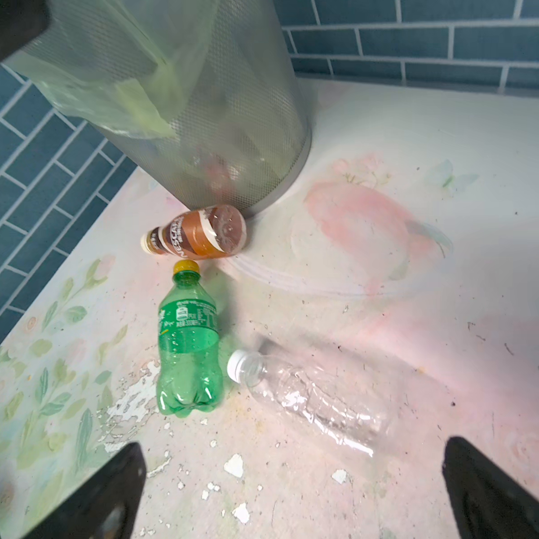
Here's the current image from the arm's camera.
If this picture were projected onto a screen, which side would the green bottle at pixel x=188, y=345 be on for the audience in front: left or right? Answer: left
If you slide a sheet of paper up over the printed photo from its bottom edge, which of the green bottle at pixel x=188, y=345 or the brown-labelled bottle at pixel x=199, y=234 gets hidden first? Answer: the green bottle
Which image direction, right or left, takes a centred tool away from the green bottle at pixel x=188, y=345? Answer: right
